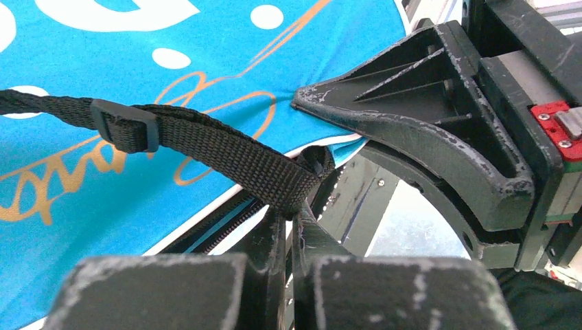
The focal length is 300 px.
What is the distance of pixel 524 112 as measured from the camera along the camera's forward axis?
79 millimetres

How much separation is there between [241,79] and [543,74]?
135mm

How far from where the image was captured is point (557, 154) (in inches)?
2.79

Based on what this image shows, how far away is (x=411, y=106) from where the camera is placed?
0.426 feet

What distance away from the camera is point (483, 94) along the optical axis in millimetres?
98

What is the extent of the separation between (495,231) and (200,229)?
11.2 cm

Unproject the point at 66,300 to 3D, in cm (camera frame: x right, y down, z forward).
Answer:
(-2.4, 1.4, 3.2)

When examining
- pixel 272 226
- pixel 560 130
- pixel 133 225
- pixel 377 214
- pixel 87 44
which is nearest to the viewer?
pixel 560 130

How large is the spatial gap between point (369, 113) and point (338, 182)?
266 millimetres

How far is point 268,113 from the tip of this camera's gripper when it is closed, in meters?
0.05

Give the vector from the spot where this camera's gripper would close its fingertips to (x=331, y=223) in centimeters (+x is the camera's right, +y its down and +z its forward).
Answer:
(5.5, 6.1, 25.6)

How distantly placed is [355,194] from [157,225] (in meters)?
0.32

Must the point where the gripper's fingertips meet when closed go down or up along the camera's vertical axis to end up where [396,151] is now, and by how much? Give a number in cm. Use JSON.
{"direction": "up", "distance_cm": 2.4}

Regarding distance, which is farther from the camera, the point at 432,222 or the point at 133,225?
the point at 432,222

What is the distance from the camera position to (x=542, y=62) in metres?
0.09

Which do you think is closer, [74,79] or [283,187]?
[283,187]

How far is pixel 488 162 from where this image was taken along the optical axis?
0.09 m

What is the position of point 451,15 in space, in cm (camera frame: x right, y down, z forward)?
(23.6, -22.4, 43.5)

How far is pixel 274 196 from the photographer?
0.11 metres

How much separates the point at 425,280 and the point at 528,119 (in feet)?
0.23

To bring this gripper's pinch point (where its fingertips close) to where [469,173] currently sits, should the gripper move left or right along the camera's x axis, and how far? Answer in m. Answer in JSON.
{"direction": "right", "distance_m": 0.055}

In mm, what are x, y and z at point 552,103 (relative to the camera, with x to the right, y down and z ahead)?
(69, -17, 78)

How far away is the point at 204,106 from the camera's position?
0.497 feet

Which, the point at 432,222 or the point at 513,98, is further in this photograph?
the point at 432,222

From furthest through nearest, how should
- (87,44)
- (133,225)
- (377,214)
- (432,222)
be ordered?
(432,222) → (377,214) → (87,44) → (133,225)

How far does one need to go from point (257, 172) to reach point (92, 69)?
0.371 feet

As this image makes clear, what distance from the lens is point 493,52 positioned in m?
0.12
